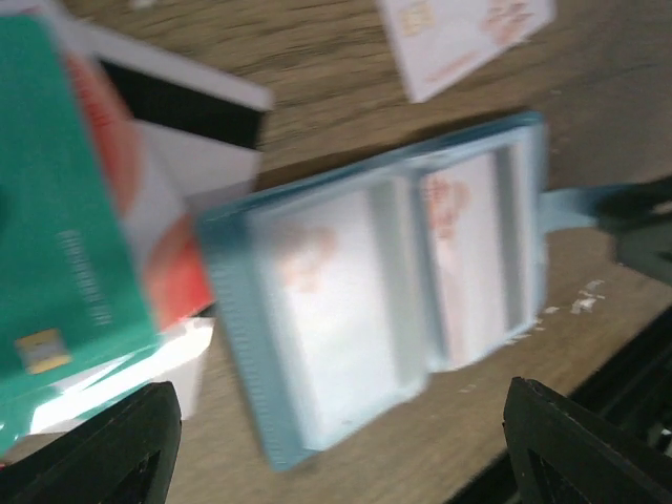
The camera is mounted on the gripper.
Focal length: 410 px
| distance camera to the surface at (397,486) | 20.5 cm |
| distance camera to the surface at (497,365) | 22.4 cm |
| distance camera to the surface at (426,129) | 15.8 cm |
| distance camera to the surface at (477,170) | 15.7 cm |
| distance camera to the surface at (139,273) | 11.4 cm |
